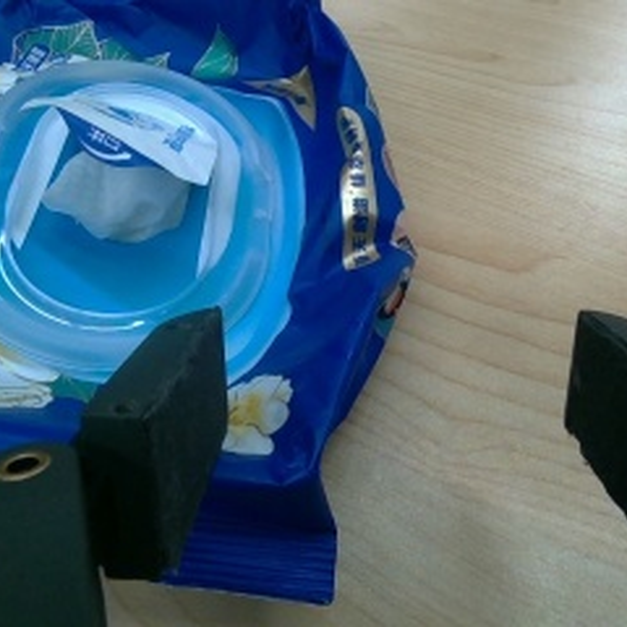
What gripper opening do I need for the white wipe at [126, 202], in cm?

roughly 1.9 centimetres

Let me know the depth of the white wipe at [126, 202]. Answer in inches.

Close to 5.7 inches.

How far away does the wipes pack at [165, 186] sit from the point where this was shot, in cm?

14.7 centimetres or so.

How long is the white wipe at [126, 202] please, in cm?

Estimated 3.3 centimetres.

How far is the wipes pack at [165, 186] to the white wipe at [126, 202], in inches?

0.4 inches or so.

